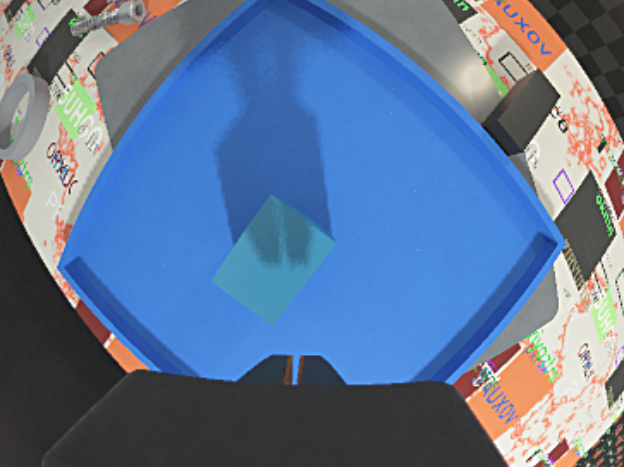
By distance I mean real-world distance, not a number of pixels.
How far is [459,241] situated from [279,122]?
153 millimetres

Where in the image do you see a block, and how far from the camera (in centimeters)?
(274, 260), 14.4 centimeters

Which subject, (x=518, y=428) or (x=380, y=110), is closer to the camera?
(x=380, y=110)

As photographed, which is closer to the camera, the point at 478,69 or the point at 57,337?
the point at 478,69

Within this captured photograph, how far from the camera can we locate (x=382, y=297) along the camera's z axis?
19.8cm

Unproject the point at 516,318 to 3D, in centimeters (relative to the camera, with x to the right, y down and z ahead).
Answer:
(17.6, 6.8, 19.9)

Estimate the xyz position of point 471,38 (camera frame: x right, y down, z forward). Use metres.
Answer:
(0.134, -0.172, 0.186)

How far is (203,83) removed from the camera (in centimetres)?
19.0

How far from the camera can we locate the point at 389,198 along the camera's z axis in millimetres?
193

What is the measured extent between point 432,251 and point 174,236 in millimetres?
187

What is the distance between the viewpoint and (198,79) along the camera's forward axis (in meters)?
0.19

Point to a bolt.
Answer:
(112, 18)

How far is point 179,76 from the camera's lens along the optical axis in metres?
0.18

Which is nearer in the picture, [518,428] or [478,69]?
[478,69]

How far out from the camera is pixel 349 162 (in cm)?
19.2

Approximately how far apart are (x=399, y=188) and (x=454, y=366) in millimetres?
142

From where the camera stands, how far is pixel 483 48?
0.19m

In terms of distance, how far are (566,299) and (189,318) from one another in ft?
1.11

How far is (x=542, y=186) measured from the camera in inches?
7.61

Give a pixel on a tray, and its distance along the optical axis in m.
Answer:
[342,165], 0.193 m
